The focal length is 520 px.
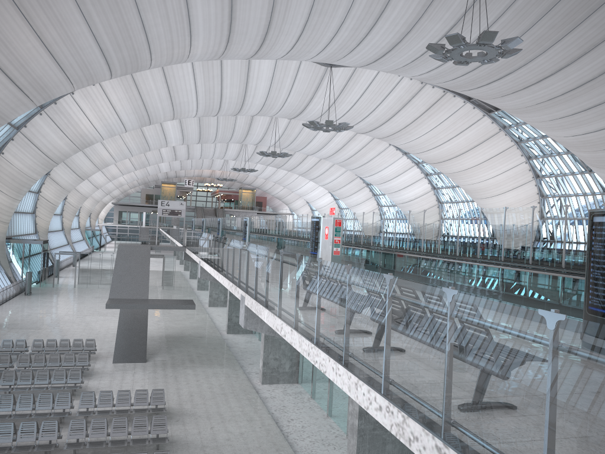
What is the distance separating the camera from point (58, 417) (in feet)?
54.4

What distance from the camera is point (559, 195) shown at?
1919 inches

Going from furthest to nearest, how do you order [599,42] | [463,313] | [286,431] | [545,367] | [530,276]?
[599,42] > [286,431] > [530,276] > [463,313] > [545,367]

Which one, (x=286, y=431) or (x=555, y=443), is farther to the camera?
(x=286, y=431)

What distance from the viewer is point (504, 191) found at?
5219cm

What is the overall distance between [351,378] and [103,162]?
2370 inches

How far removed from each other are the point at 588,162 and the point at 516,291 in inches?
1385

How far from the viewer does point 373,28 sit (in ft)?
91.5

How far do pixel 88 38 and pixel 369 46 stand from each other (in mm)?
15027

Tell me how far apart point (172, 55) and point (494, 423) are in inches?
1104

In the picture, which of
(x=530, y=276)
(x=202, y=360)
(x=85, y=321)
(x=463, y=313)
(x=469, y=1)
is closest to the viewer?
(x=463, y=313)

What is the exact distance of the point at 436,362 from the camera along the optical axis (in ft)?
12.3

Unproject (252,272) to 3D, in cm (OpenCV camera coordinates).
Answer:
(-99, 91, 1043)

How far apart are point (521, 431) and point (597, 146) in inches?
1534

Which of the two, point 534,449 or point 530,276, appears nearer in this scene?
point 534,449

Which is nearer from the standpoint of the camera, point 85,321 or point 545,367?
point 545,367

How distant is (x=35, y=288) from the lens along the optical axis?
44.8 metres

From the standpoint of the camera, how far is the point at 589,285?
6.83m

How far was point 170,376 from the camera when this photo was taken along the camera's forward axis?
853 inches

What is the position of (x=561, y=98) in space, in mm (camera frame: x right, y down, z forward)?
(16288, -8079, 32940)

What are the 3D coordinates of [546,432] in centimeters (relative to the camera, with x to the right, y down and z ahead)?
(126, 107, 272)

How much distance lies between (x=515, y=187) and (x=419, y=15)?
29.4m

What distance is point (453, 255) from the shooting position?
48.4 ft
